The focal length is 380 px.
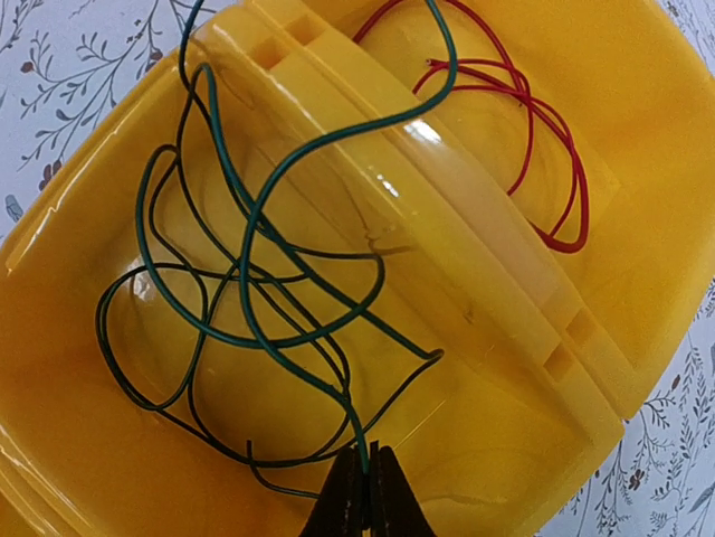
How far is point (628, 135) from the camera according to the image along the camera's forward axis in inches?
5.15

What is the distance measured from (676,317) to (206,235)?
16.0 centimetres

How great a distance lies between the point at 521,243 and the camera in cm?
7.3

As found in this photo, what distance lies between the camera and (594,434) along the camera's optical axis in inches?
2.89

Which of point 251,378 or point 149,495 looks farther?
point 251,378

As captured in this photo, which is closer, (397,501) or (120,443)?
(397,501)

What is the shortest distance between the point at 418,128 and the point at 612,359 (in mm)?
70

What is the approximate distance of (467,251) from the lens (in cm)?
7.1

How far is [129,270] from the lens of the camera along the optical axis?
13.4 centimetres

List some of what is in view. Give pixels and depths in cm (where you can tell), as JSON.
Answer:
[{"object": "red cable", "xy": [536, 112]}, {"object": "divider", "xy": [447, 213], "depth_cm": 7.1}]

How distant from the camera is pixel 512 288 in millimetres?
72

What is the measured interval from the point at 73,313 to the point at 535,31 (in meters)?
0.220

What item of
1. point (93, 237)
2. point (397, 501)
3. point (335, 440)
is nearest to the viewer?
point (397, 501)

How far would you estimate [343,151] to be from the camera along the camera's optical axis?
6.9 cm

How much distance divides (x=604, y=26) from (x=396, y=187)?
117 mm

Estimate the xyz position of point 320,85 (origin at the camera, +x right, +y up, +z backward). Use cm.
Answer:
(-0.8, 3.5, -6.8)

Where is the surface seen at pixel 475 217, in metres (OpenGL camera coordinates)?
(0.023, 0.009, -0.071)

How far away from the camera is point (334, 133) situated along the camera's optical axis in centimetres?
6.8
